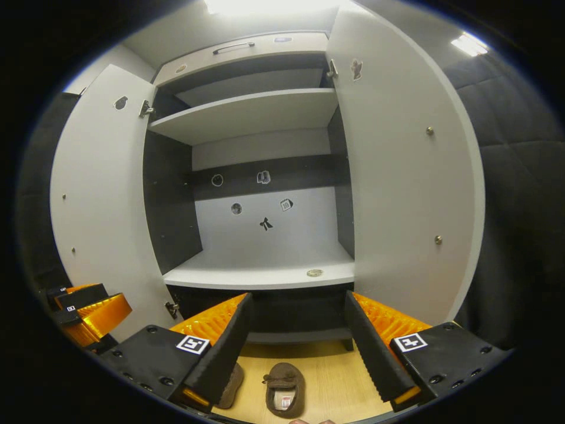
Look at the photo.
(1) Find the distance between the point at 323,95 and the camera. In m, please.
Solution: Maybe 0.349 m.
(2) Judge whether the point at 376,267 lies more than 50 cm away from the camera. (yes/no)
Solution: no
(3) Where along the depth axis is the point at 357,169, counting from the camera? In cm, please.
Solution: Close to 28.0 cm.
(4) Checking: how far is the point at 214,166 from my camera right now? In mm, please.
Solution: Roughly 630 mm from the viewpoint.
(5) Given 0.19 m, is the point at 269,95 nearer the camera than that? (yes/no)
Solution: no
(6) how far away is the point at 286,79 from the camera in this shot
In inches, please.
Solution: Roughly 18.2 in.
